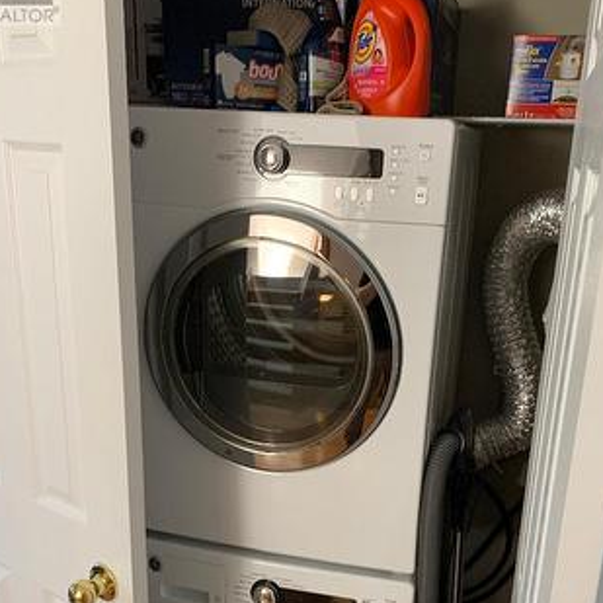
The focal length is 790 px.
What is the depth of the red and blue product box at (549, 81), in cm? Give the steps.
Edge pixels: (544, 34), (544, 119)
True span ≈ 15.7 cm
Apparent span = 119 − 34 = 85 px
Depth = focal length × true span / apparent span = 790 × 15.7 / 85 = 145.9 cm
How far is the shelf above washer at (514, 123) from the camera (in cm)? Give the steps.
Edge pixels: (457, 121), (574, 124)
True span ≈ 21.4 cm
Apparent span = √((574 − 457)² + (124 − 121)²) = 117 px
Depth = focal length × true span / apparent span = 790 × 21.4 / 117 = 144.5 cm
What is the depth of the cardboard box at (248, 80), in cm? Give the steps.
Edge pixels: (214, 76), (279, 76)
True span ≈ 11.7 cm
Apparent span = 279 − 214 = 65 px
Depth = focal length × true span / apparent span = 790 × 11.7 / 65 = 142.2 cm
